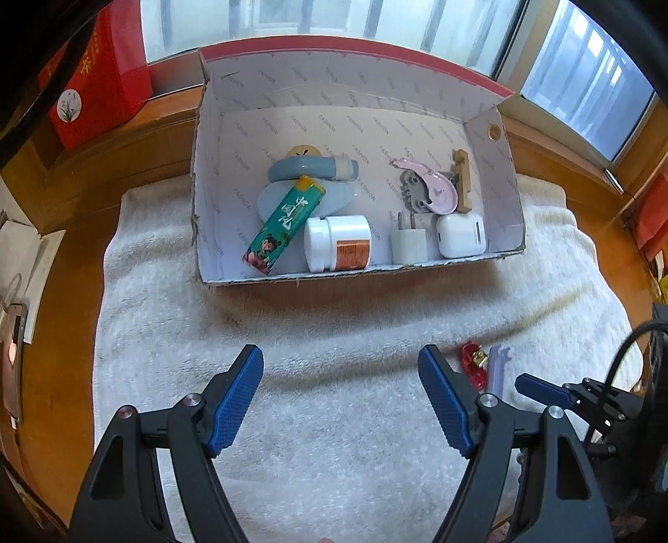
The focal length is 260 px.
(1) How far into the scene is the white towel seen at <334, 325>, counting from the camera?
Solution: 18.9 centimetres
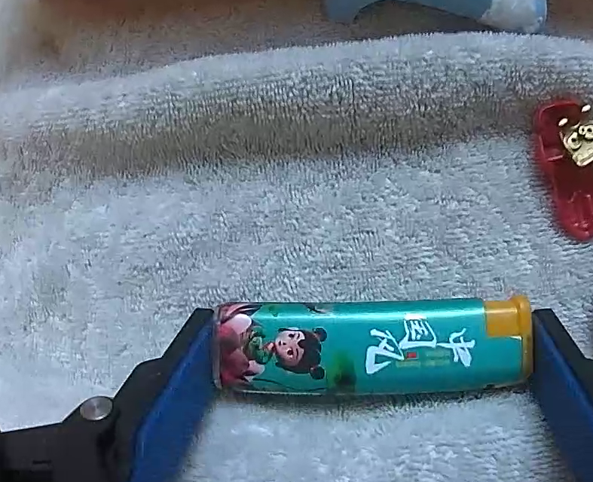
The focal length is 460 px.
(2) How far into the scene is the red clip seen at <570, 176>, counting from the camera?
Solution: 11.6 centimetres
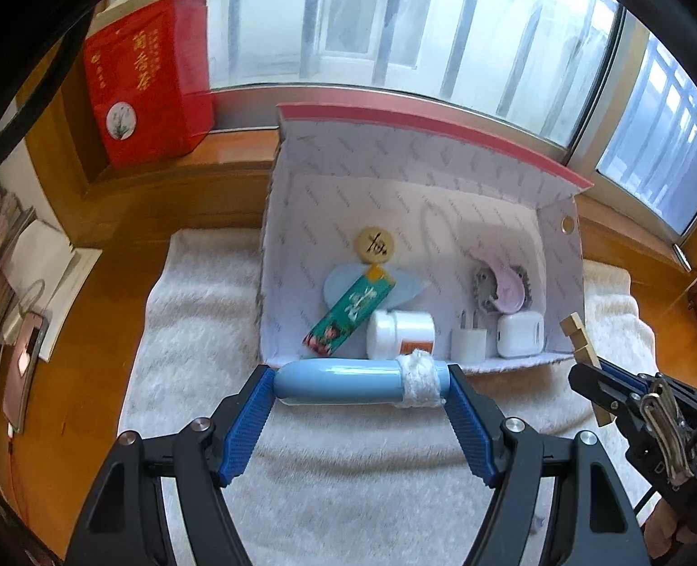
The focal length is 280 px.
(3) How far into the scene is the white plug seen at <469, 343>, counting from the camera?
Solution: 20.5 centimetres
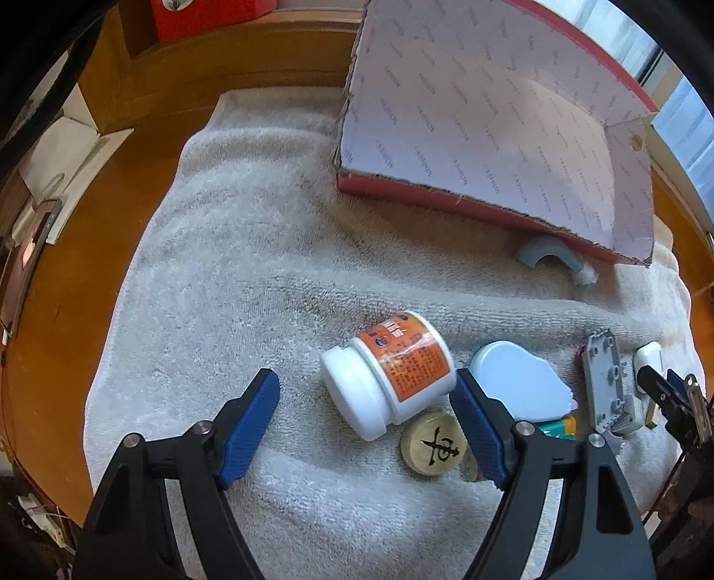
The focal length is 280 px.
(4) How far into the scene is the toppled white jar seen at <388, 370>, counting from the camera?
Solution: 9.3 centimetres
